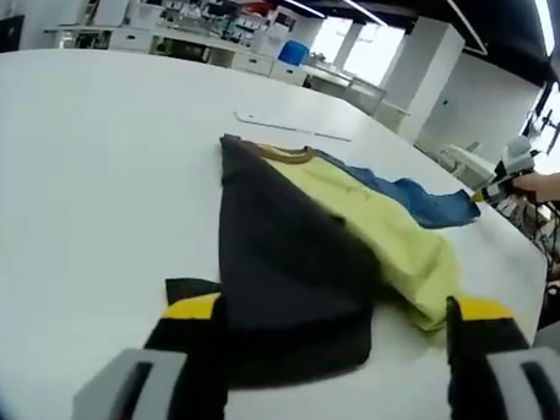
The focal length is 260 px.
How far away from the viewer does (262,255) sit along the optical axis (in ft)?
0.669

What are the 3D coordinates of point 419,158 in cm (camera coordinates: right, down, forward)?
(46.7, -17.2, 76.4)

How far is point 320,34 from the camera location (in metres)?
5.841

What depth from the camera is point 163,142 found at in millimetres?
316

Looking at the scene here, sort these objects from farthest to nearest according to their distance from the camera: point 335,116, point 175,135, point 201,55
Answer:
point 201,55
point 335,116
point 175,135

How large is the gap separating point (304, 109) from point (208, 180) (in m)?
0.544

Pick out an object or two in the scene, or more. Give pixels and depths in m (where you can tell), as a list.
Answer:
- white worktop [65,185]
- garment [322,228]: 0.212 m

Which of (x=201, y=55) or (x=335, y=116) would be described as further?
(x=201, y=55)

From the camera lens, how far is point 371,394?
133mm

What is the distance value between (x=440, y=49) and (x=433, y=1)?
90.8 centimetres

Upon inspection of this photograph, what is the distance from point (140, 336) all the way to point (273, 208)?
0.157 meters

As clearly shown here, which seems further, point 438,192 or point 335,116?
point 335,116

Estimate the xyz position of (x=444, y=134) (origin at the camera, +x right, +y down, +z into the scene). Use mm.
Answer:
(3226, -1506, 4204)

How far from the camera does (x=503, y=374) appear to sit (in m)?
0.041

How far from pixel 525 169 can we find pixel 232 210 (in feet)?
1.786

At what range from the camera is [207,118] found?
43.3 centimetres

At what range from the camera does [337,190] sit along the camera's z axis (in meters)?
0.350

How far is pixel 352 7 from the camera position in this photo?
473.1cm
